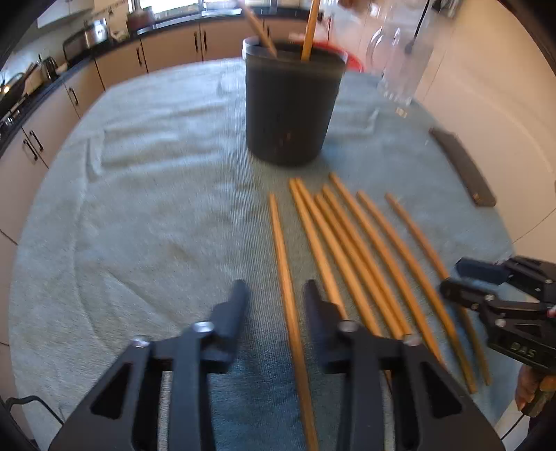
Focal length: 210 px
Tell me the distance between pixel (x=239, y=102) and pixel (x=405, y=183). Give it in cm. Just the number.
22.4
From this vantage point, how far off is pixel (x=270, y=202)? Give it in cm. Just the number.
16.7
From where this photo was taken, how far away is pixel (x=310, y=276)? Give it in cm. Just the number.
14.1
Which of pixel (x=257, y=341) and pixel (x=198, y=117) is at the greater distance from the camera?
pixel (x=198, y=117)
